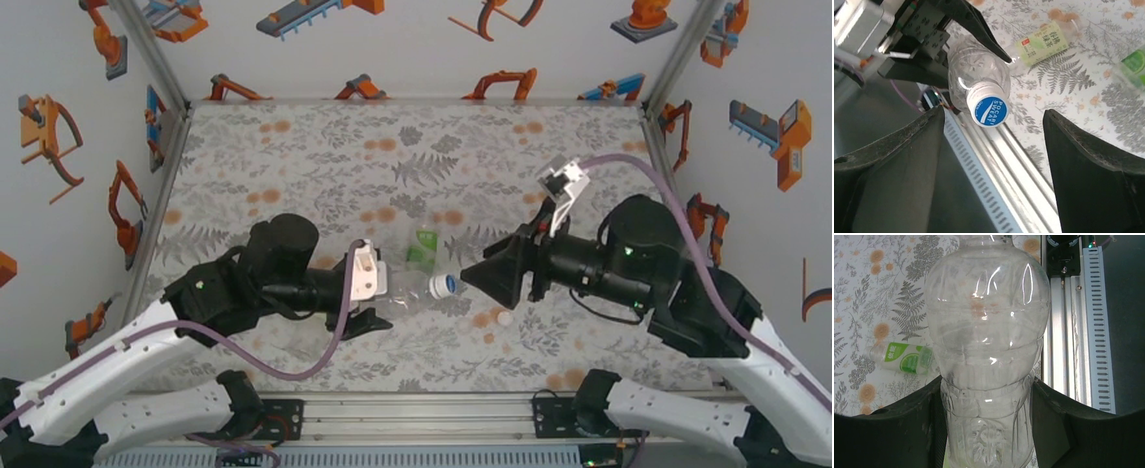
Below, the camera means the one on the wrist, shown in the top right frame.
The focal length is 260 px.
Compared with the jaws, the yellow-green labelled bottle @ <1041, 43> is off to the right.
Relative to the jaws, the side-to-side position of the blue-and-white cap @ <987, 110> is 0.5 centimeters to the left.
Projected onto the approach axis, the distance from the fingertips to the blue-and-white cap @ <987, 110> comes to 2.6 centimeters.
